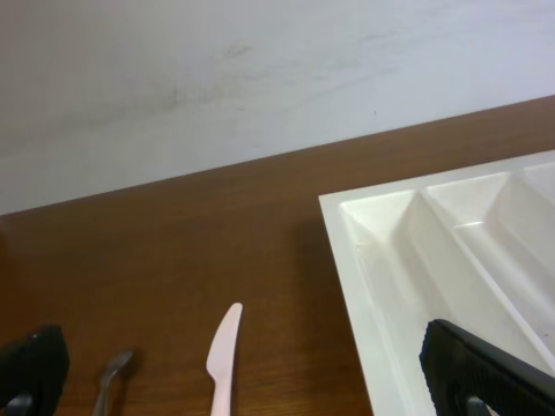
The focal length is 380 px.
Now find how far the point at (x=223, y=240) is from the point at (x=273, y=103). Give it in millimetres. Roughly 242 millimetres.
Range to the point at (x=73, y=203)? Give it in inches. Roughly 24.2 inches.
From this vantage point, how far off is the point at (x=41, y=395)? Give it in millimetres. Roughly 80 millimetres.
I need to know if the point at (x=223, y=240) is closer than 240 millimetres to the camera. No.
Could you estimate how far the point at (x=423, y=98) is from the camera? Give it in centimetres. Roughly 57.6 centimetres.
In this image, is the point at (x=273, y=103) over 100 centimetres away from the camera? No.
